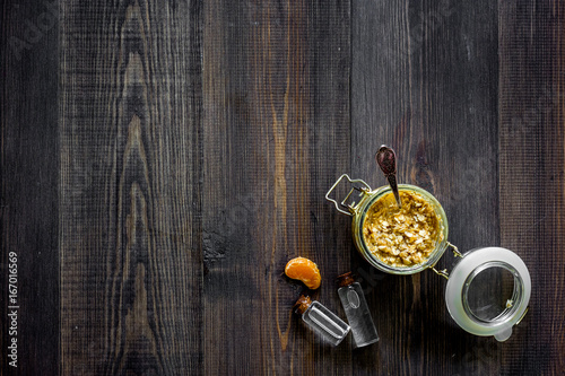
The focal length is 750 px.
the glass jar lid est. width	9.1cm
breadth of the jar rim	9.6cm
3D dist the glass jar lid seen at (x=481, y=294) to the jar rim seen at (x=375, y=259)	12.5cm
the glass jar lid camera depth	78.1cm
